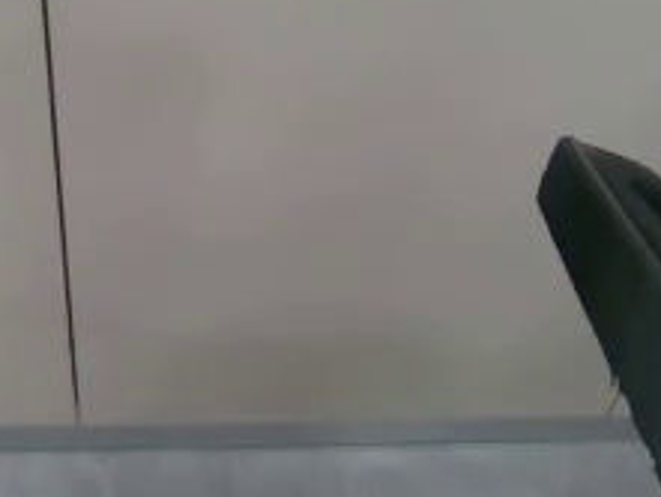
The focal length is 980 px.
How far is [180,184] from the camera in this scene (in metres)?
0.554

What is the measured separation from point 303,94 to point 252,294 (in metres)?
0.159

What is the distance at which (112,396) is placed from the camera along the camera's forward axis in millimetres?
683

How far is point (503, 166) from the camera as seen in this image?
23.36 inches

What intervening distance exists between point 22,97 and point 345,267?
0.778 ft

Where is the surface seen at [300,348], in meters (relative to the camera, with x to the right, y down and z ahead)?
(-0.025, 0.068, 0.682)

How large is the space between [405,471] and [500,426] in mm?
98

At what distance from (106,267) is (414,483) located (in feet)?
1.230

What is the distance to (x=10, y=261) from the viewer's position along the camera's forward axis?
1.879 feet

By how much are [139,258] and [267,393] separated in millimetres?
170

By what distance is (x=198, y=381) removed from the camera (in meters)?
0.690

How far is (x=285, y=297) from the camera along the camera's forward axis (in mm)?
641

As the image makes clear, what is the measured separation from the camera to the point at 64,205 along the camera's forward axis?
0.548 m

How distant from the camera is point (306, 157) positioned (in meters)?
0.558

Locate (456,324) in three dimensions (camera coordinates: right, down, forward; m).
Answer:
(0.079, 0.051, 0.692)

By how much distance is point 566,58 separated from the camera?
544mm

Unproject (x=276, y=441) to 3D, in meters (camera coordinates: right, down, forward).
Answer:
(-0.050, 0.164, 0.841)
